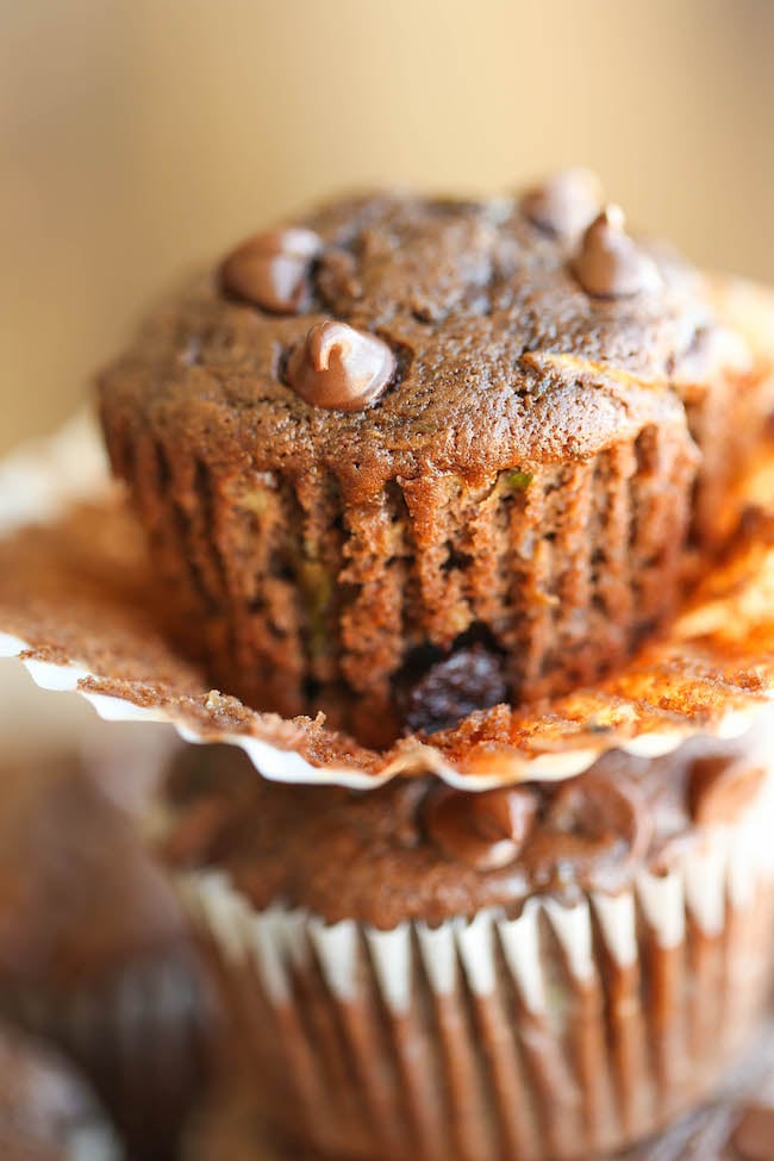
Q1. For this image, determine the depth of the muffin top at (425, 339). In centimeters, please. Format: JSON
A1. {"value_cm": 14}

Q2. Give me the depth of the top muffin at (434, 448). In centimeters, please. Format: JSON
A2. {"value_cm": 14}

Q3. How far away from the viewer does the point at (576, 417) sit? In centimeters, please. Format: JSON
A3. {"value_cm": 14}

Q4. Find the depth of the muffin base at (414, 573). In centimeters, please. Format: JSON
A4. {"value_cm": 14}

Q5. Find the depth of the point at (372, 388). In centimeters, please. Format: JSON
A5. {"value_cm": 14}

Q6. how far is the top muffin at (434, 448) from the muffin top at (425, 339) in real life
In centimeters, please. Format: JSON
A6. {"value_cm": 1}

